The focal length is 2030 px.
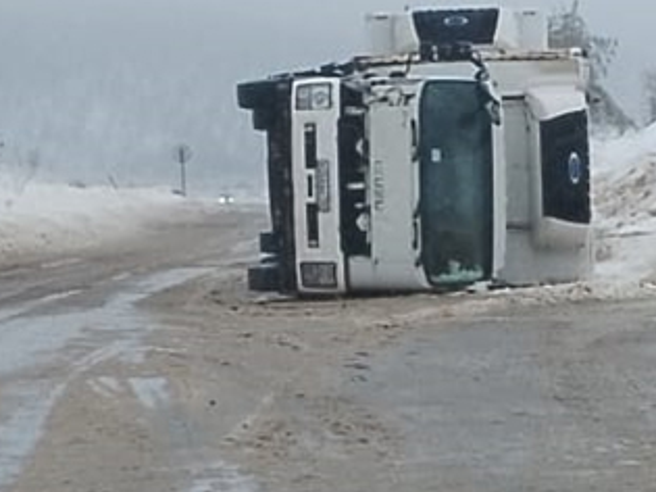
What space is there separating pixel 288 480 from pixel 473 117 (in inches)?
442

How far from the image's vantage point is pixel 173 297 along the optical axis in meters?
23.2

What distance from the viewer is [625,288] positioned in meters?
20.3

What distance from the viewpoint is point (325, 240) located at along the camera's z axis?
68.2ft

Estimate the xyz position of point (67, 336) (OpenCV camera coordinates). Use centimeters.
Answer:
(-223, 78, 1755)

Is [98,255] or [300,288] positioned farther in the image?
[98,255]

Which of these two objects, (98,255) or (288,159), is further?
(98,255)

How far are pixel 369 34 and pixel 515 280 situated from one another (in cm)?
353

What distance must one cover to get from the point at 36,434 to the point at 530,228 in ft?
35.9

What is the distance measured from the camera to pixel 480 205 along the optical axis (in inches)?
815

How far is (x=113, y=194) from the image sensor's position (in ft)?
250

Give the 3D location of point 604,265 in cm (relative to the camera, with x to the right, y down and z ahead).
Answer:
(329, 23, 2394)

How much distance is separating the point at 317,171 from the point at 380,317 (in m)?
2.48

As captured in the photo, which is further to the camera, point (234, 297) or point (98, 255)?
point (98, 255)

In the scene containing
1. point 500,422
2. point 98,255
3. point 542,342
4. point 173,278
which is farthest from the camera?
point 98,255

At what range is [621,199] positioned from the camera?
43349 mm

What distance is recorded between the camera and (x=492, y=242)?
68.3 feet

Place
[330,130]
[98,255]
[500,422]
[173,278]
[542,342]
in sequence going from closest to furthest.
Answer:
1. [500,422]
2. [542,342]
3. [330,130]
4. [173,278]
5. [98,255]

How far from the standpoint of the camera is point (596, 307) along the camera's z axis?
18.8 metres

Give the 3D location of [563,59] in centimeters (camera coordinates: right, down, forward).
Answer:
(251, -199, 2150)

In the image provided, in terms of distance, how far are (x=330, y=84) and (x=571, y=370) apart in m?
7.27

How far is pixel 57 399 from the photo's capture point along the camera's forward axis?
503 inches

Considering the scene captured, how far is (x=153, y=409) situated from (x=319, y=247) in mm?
8768
